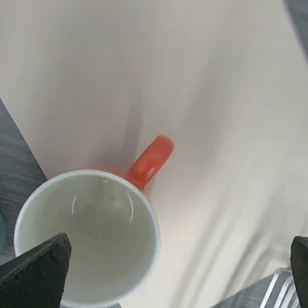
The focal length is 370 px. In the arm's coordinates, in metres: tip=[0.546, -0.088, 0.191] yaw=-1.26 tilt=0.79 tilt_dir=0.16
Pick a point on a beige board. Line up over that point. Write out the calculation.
Beige board: at (173, 112)
Where the gripper would land: (155, 200)
Error right in the picture ≈ 0.014 m
Error up in the picture ≈ 0.072 m
Picture right, in the arm's axes = (cos(yaw), sin(yaw)) = (cos(-1.26), sin(-1.26)) = (0.306, -0.952)
Picture up, in the arm's axes = (-sin(yaw), cos(yaw)) = (0.952, 0.306)
Move = error right × picture right + error up × picture up = 0.014 × (0.306, -0.952) + 0.072 × (0.952, 0.306) = (0.073, 0.009) m
Goal = tip + move = (0.546, -0.088) + (0.073, 0.009) = (0.619, -0.079) m
Distance to move = √(0.073² + 0.009²) = 0.074 m
Lined up before moving (within 0.02 m)? 0.074 ≥ 0.02, so no
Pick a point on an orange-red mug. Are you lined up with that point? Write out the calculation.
Orange-red mug: at (89, 237)
Where the gripper would land: (155, 200)
Error right in the picture ≈ -0.055 m
Error up in the picture ≈ -0.031 m
Picture right, in the arm's axes = (cos(yaw), sin(yaw)) = (cos(-1.26), sin(-1.26)) = (0.306, -0.952)
Picture up, in the arm's axes = (-sin(yaw), cos(yaw)) = (0.952, 0.306)
Move = error right × picture right + error up × picture up = -0.055 × (0.306, -0.952) + (-0.031) × (0.952, 0.306) = (-0.046, 0.043) m
Goal = tip + move = (0.546, -0.088) + (-0.046, 0.043) = (0.500, -0.045) m
Distance to move = √((-0.046)² + 0.043²) = 0.063 m
Lined up (within 0.02 m)? 0.063 ≥ 0.02, so no
